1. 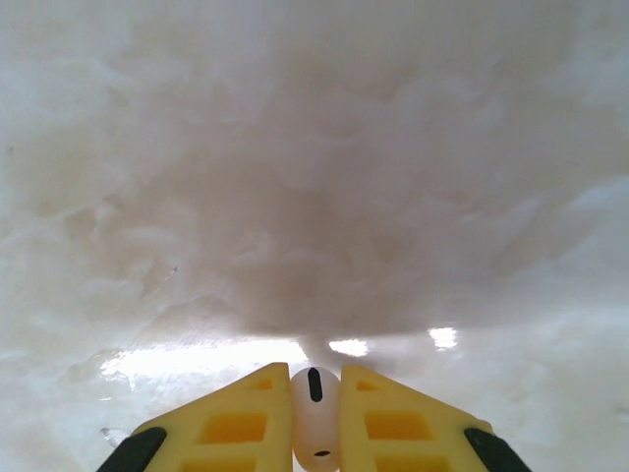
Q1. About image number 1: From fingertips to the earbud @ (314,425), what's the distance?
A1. ~0.010 metres

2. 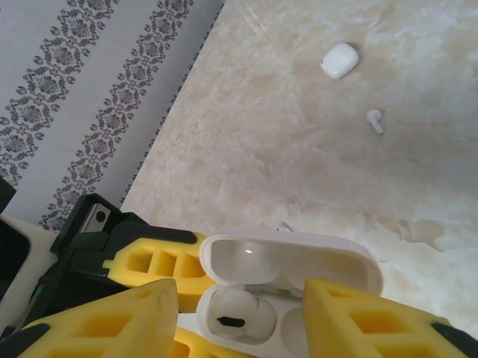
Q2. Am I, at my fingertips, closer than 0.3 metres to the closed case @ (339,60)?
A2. Nope

